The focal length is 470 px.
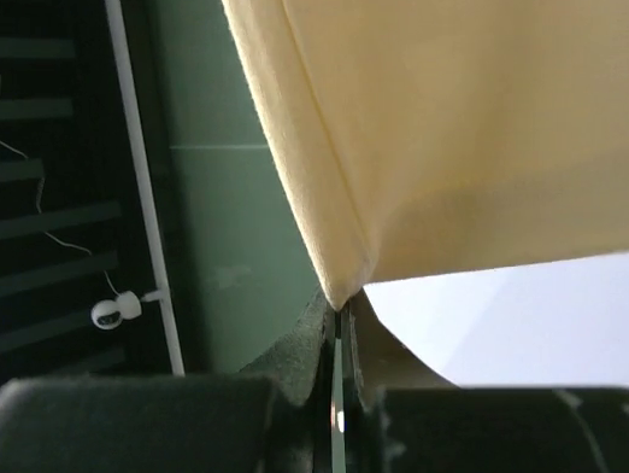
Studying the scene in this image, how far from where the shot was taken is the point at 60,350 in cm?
149.0

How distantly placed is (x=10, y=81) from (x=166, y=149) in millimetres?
468

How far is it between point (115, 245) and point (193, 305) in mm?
310

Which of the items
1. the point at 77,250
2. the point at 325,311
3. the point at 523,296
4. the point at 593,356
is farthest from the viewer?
the point at 77,250

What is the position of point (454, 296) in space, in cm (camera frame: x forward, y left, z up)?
(45.7, -13.8, -5.9)

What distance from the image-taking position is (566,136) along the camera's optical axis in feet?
0.413

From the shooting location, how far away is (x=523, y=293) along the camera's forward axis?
0.395m

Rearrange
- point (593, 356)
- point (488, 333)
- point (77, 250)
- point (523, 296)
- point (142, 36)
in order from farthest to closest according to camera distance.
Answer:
point (77, 250), point (142, 36), point (488, 333), point (523, 296), point (593, 356)

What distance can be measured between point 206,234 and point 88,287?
1.401ft

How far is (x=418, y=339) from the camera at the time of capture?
0.511 m

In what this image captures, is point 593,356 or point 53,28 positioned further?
point 53,28

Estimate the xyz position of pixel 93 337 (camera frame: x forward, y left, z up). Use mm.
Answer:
(1547, 702, -320)

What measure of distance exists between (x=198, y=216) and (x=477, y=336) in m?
1.136

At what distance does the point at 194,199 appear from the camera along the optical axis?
1449 mm

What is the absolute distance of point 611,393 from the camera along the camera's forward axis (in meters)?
0.032

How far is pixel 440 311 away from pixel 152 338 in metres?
1.254

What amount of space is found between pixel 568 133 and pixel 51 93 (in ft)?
5.241

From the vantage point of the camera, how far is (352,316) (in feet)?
0.353

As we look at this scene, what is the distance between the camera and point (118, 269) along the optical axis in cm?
154.0

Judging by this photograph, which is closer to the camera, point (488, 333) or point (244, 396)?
point (244, 396)

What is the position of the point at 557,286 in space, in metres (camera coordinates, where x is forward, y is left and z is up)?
(0.369, -0.197, -0.041)

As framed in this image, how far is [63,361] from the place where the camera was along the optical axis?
4.913 ft

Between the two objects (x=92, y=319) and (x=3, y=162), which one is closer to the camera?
(x=3, y=162)
